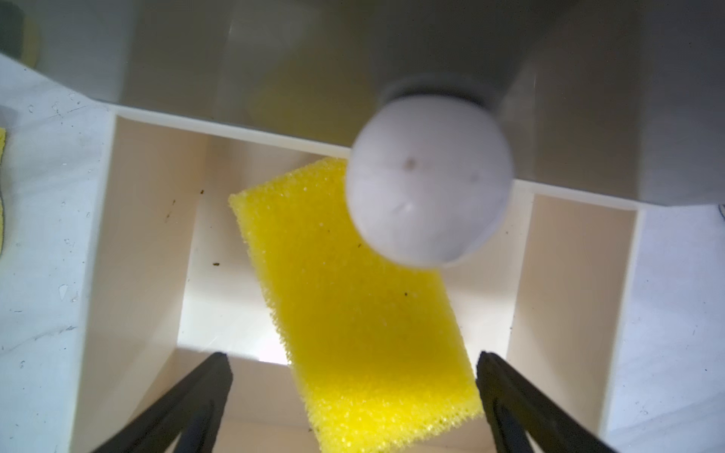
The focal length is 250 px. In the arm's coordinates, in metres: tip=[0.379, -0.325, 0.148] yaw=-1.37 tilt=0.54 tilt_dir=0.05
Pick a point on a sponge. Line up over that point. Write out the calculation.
Sponge: at (363, 316)
Going straight down, the gripper lands at: (355, 360)
Gap right in the image ≈ 0.002 m
Gap up in the image ≈ 0.016 m
Image right, in the arm's axes = (cos(yaw), sin(yaw)) = (cos(-1.37), sin(-1.37)) = (0.199, -0.980)
Image up, in the arm's axes = (-sin(yaw), cos(yaw)) = (0.980, 0.199)
Move = gap right × image right + gap up × image up = 0.002 × (0.199, -0.980) + 0.016 × (0.980, 0.199) = (0.016, 0.001) m
Target = tip + move = (0.379, -0.325) + (0.016, 0.001) = (0.395, -0.324) m
Distance to move = √(0.016² + 0.001²) = 0.016 m
Already lined up (within 0.02 m)? 0.016 < 0.02, so yes
